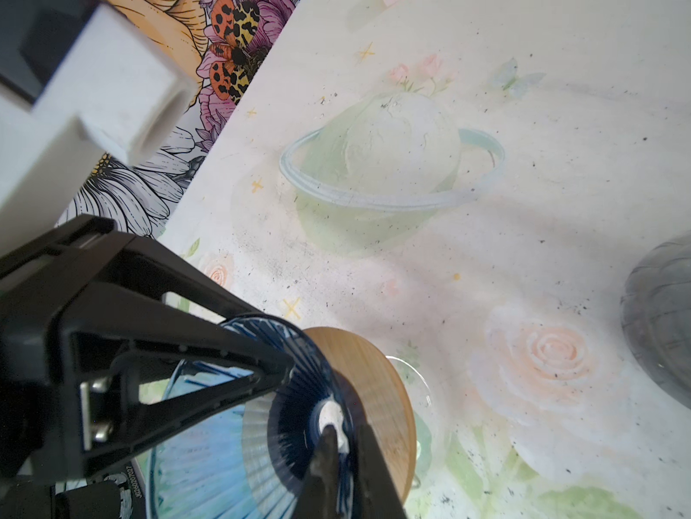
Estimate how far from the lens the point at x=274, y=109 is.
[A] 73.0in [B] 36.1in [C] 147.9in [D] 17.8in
[D]

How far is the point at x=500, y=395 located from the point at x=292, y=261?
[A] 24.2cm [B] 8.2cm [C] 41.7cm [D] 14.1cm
[A]

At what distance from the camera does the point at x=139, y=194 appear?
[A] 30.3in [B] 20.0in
[B]

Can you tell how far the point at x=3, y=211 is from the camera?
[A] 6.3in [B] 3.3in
[B]

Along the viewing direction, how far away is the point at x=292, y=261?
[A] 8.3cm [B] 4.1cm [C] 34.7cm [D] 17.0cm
[C]

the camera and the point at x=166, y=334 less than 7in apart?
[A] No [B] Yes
[B]

